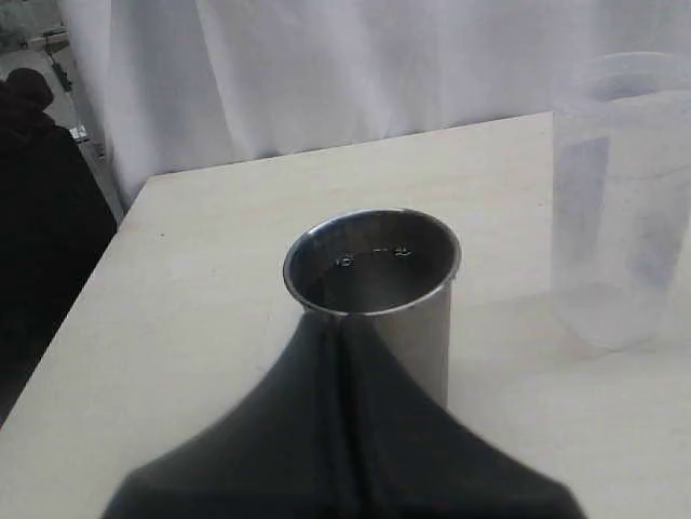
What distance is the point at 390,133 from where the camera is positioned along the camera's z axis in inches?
26.73

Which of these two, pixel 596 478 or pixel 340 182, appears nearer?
pixel 596 478

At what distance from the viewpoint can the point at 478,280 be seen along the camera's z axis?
0.418 metres

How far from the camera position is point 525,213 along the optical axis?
484 mm

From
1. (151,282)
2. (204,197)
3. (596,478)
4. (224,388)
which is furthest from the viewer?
(204,197)

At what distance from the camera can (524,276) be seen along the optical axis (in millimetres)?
413

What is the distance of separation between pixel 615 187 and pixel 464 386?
0.147 metres

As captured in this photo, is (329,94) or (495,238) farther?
(329,94)

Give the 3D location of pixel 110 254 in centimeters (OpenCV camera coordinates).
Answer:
(-23.7, 1.9, 54.5)

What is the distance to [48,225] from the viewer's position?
1.677 ft

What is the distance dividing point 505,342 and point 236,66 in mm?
436

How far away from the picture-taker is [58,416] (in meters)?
0.368

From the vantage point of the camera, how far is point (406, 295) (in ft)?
0.976

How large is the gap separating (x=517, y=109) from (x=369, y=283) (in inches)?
18.13

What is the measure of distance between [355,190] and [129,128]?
0.290m

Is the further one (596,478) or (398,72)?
(398,72)

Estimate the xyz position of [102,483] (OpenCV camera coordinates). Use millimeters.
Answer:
(-143, 146, 317)

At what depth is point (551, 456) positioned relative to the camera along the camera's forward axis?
11.31 inches

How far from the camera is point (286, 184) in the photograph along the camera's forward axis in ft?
2.022

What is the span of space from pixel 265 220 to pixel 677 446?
397 mm

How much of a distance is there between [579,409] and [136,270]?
39.7 cm

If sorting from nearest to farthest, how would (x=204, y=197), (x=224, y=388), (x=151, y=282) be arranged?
1. (x=224, y=388)
2. (x=151, y=282)
3. (x=204, y=197)

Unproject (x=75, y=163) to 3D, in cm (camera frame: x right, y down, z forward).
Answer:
(-26.9, -7.2, 53.8)
